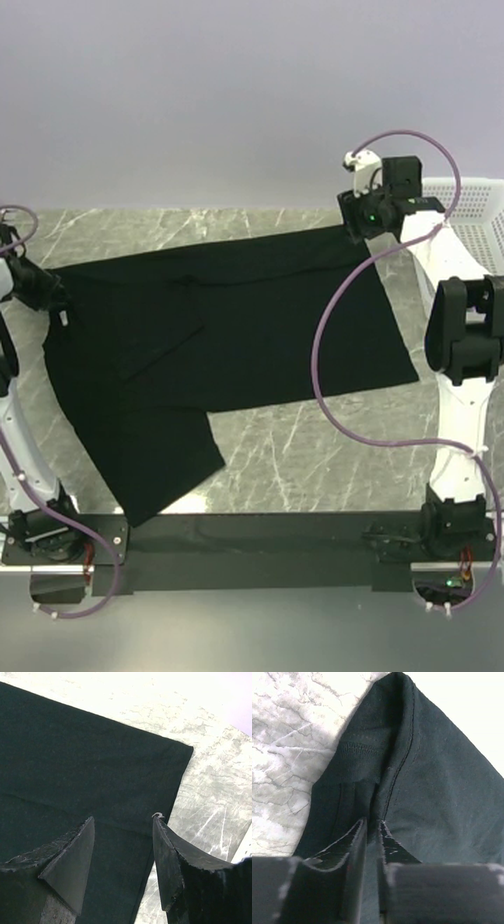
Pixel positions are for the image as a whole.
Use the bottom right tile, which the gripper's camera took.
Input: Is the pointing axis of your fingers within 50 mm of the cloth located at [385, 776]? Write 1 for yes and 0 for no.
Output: 1
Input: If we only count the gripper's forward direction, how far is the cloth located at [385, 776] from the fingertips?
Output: 0.015 m.
